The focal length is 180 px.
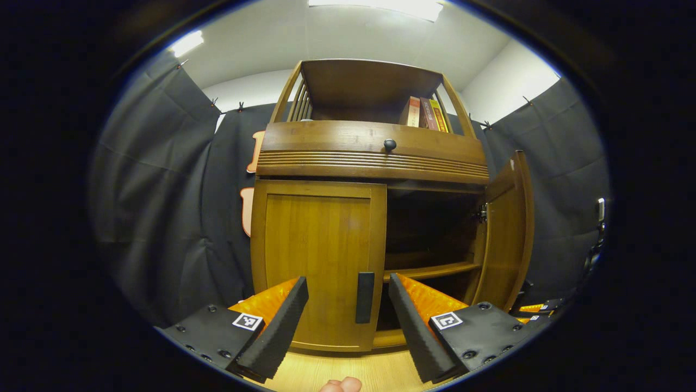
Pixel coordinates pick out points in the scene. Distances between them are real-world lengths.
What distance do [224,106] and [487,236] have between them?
1.883 m

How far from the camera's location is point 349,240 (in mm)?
341

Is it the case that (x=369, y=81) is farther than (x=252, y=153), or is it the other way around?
(x=252, y=153)

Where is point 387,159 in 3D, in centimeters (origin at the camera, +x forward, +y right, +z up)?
(35.8, 8.5, 9.6)

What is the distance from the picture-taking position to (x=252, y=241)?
32.8 cm

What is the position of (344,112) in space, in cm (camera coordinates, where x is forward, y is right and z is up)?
(82.1, -1.7, 51.6)

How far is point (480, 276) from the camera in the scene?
30.5 cm

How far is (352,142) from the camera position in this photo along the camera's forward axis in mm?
365

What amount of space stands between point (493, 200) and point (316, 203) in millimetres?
424

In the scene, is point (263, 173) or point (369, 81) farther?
point (369, 81)

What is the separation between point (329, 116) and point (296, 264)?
0.814 metres

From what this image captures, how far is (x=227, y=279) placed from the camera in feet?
2.592

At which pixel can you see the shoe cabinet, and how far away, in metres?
[375, 158], 0.357 metres

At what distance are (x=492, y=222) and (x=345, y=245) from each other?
0.362 metres

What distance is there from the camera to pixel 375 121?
814 millimetres

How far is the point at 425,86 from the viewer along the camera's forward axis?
579 mm

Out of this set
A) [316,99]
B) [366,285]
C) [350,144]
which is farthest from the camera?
[316,99]

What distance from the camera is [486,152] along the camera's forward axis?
96.8 centimetres
